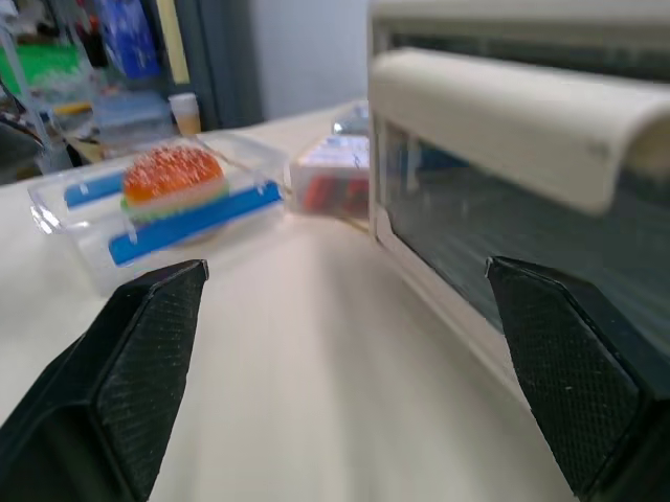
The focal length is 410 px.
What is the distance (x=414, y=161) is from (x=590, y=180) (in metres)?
0.182

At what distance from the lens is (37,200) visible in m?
0.338

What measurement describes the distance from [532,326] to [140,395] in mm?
73

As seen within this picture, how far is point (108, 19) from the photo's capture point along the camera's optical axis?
1073mm

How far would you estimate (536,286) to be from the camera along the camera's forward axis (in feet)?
0.263

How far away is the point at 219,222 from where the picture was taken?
343 mm

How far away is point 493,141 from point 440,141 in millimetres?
31

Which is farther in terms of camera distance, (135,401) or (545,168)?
(545,168)

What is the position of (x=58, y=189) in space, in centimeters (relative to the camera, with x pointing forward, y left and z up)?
(37.2, 24.6, 5.4)

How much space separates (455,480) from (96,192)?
37.6cm

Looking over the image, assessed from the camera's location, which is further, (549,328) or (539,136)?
(539,136)

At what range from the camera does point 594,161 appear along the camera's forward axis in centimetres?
10.1

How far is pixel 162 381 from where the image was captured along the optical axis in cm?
7.4

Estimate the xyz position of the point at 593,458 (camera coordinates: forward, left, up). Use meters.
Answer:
(0.064, -0.041, -0.033)

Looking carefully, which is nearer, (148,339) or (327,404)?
(148,339)

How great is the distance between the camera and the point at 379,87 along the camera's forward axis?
0.632 feet

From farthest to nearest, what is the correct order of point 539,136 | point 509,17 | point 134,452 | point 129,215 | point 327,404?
point 129,215 → point 327,404 → point 509,17 → point 539,136 → point 134,452

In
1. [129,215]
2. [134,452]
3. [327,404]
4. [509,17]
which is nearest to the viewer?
[134,452]

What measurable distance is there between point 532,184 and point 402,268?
165mm

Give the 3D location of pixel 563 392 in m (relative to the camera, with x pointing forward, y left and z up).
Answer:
(0.071, -0.041, -0.025)

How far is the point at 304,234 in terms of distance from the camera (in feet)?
1.279

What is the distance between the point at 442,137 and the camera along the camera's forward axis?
0.524 ft

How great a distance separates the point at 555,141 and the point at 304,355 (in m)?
0.190
